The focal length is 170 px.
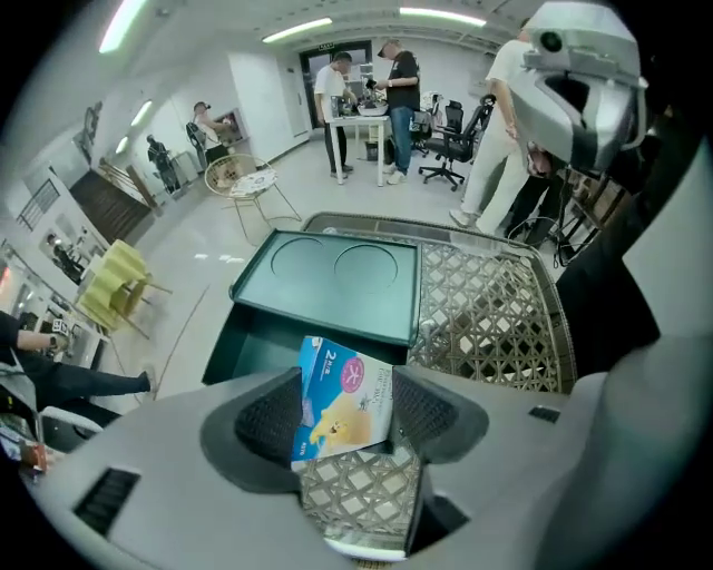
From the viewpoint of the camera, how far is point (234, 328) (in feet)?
0.689

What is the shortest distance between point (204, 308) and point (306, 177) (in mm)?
2147

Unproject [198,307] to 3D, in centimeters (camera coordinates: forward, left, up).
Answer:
(107.2, 124.1, -17.5)

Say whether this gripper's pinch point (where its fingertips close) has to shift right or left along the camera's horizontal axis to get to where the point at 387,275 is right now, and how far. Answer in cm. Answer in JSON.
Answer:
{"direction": "right", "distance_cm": 3.4}

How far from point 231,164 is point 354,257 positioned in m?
3.872

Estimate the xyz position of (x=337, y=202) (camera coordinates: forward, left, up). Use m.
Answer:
(1.673, 0.165, 0.899)

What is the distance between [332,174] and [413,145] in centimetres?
189.0

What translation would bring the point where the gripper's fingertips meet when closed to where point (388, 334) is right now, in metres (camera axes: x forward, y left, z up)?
(0.051, -0.027, 0.005)

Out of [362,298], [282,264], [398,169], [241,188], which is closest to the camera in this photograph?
[362,298]

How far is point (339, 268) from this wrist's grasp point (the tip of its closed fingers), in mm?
131

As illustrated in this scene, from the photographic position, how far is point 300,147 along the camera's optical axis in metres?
3.412

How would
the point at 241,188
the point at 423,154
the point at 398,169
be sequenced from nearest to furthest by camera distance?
the point at 241,188, the point at 398,169, the point at 423,154

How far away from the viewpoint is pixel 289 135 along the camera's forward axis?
307.3cm

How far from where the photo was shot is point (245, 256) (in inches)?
52.07

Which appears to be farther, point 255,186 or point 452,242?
point 255,186

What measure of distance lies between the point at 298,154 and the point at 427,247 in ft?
13.710

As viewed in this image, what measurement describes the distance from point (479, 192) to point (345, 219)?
147.6 centimetres

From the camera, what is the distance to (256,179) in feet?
3.668

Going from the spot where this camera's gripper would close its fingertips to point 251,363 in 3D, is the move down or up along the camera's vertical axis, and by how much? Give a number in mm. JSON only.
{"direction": "down", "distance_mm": 58}

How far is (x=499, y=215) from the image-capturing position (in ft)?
3.292

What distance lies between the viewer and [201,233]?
5.512 ft

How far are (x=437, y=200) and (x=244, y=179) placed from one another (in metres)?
1.887

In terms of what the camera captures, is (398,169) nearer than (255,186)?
No

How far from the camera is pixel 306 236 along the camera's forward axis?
0.254 meters

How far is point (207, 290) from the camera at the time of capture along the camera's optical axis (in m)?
1.161

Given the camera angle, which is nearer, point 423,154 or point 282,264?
point 282,264

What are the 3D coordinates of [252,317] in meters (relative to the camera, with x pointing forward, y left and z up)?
(0.242, 0.159, -0.051)
